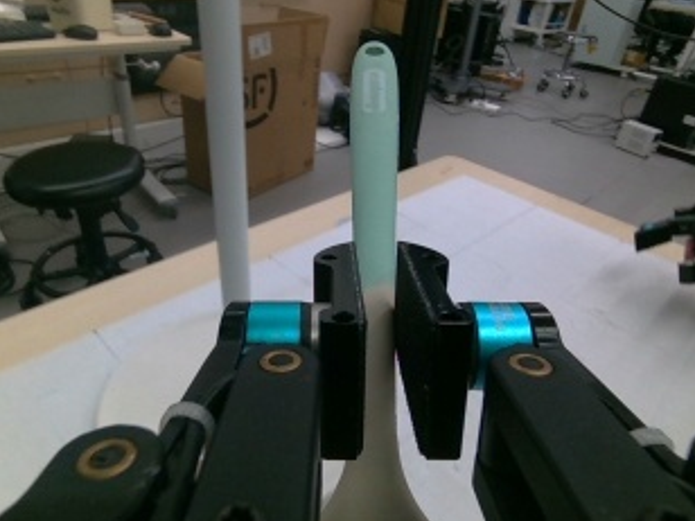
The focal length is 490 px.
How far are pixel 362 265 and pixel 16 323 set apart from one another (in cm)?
44.4

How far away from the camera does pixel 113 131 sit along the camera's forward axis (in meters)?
2.27

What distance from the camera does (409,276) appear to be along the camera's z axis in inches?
3.63

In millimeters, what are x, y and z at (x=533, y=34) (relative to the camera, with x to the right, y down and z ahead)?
(1963, -2389, 5234)

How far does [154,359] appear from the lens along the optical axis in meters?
0.39

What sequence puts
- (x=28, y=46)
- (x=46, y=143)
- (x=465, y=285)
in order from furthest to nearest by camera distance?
1. (x=46, y=143)
2. (x=28, y=46)
3. (x=465, y=285)

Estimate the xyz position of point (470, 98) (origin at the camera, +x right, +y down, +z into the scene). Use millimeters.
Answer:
(916, -1217, 3699)

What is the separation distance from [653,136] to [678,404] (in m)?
3.09

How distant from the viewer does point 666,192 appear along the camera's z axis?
2587mm

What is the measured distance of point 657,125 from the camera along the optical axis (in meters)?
3.08

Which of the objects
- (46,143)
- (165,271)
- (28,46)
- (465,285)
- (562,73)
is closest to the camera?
(165,271)

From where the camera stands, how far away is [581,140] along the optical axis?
316.8 cm

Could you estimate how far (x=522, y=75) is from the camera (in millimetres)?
4188

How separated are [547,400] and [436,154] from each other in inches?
110.10

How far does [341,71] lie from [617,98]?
2467 mm

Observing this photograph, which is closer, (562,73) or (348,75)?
(348,75)

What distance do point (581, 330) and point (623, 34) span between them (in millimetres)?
5444

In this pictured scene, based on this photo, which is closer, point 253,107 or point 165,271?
point 165,271

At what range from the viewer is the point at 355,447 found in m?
0.08

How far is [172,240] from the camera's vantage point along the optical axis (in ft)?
5.61

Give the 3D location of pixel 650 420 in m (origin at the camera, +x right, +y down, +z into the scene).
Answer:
(0.251, 0.133, 0.412)

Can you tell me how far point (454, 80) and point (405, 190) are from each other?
3.28 m

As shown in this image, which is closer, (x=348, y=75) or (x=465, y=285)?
(x=465, y=285)
